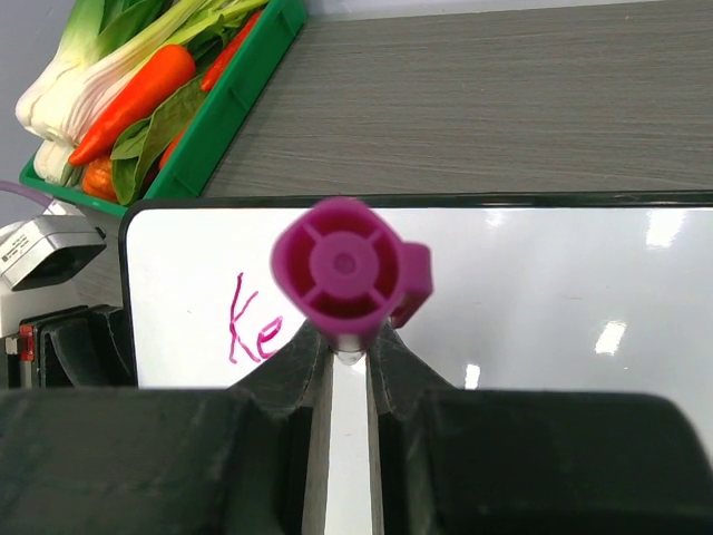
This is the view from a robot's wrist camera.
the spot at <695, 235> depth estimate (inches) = 5.4
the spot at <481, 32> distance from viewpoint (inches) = 18.1
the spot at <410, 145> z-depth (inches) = 16.9
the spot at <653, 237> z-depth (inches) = 5.7
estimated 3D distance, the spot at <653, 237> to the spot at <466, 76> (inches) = 13.8
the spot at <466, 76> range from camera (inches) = 17.3
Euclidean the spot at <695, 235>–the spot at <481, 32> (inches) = 15.7
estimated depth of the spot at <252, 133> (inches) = 20.1
